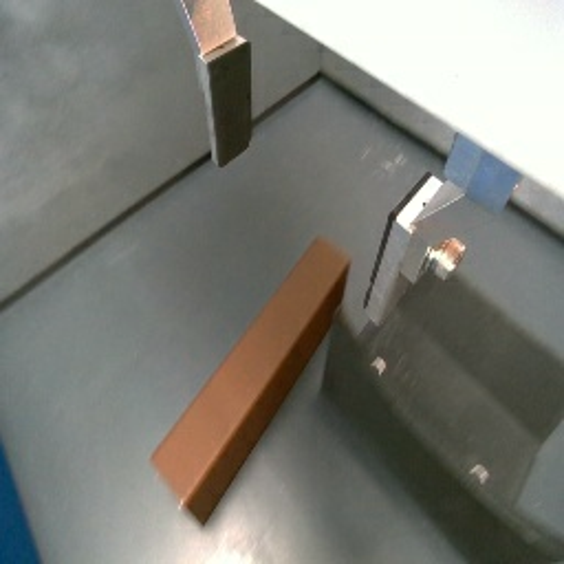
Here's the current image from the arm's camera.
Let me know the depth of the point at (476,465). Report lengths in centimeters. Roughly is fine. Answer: Somewhere near 21cm.
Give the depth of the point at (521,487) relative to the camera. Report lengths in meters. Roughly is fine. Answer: It's roughly 0.20m from the lens.
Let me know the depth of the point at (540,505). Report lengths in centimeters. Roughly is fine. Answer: Roughly 21cm.
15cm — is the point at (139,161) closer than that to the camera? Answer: No
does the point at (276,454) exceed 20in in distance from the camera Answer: No
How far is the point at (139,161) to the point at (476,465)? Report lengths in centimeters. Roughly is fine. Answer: The distance is about 32cm.
